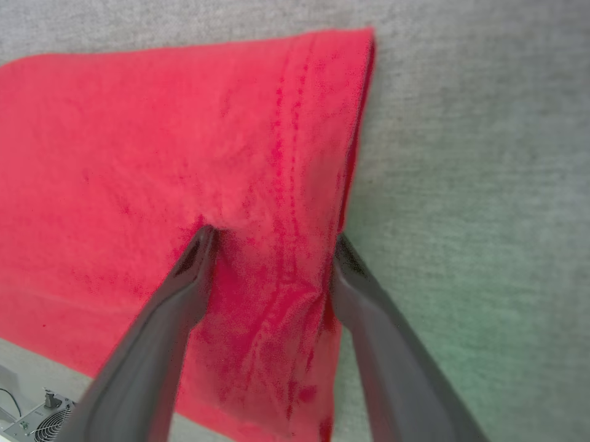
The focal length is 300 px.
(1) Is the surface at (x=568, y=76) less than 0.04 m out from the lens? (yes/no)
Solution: No
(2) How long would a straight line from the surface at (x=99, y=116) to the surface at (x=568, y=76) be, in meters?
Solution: Estimated: 0.131 m.
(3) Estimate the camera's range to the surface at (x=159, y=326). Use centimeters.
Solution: Its depth is about 6.7 cm.
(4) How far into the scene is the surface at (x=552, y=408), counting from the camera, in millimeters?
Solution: About 89 mm.
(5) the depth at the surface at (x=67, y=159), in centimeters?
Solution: Approximately 10.5 cm.
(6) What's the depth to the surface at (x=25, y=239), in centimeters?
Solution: Maybe 12.8 cm.
